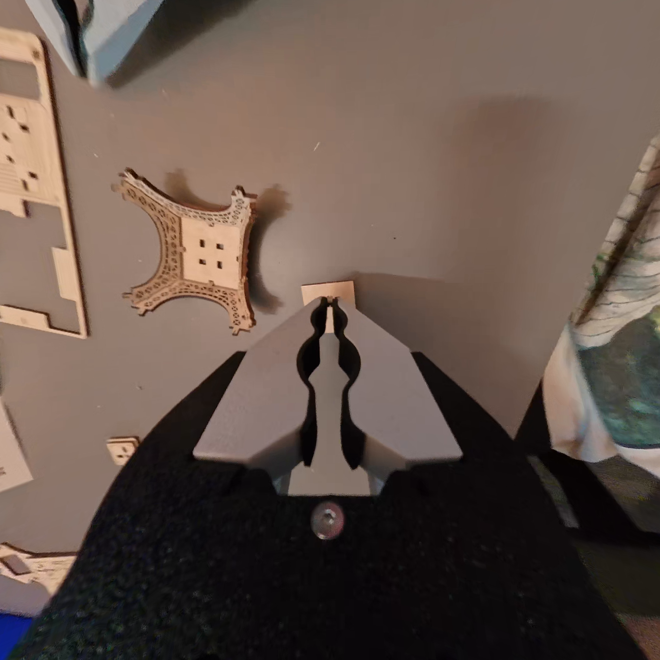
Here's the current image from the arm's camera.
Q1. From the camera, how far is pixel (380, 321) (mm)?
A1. about 177 millimeters

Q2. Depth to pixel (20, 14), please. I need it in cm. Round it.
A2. about 14 centimeters

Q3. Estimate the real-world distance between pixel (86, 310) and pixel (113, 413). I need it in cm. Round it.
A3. about 9 centimeters

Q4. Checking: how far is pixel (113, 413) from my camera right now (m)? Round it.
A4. about 0.22 meters

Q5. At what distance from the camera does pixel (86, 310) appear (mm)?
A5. about 193 millimeters

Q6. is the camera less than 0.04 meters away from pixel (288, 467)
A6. no

